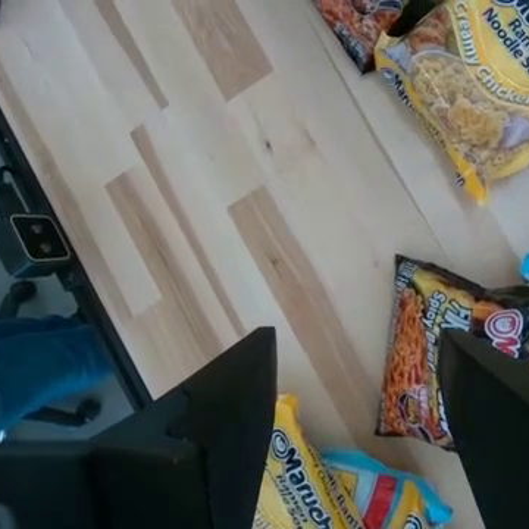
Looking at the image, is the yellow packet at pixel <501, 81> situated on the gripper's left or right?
right

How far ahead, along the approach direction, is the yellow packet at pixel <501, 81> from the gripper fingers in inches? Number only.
9.6

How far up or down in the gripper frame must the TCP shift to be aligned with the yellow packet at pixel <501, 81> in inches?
up: 2.4

